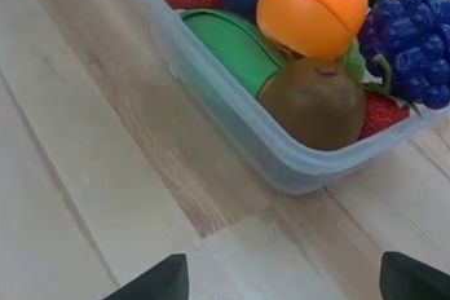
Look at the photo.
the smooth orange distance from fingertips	13.2 centimetres
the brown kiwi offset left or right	1.8 centimetres to the right
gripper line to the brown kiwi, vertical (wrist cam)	3.2 centimetres up
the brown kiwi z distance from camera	18.4 centimetres
